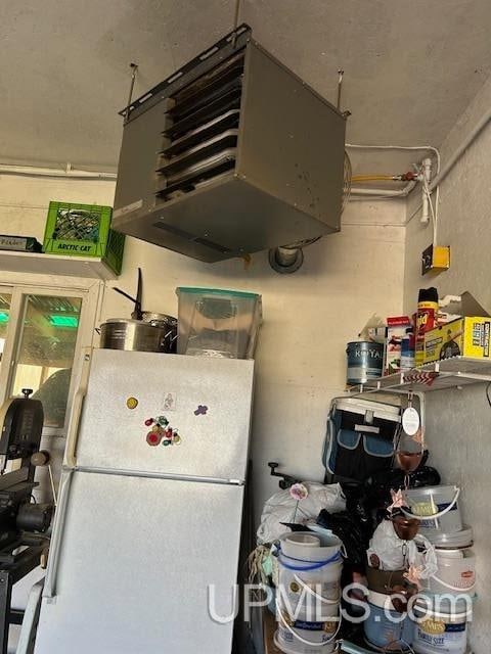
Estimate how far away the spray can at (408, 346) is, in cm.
188.2
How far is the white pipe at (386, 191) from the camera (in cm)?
275.8
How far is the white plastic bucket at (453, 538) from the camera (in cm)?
165.3
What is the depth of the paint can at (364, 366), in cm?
232.2
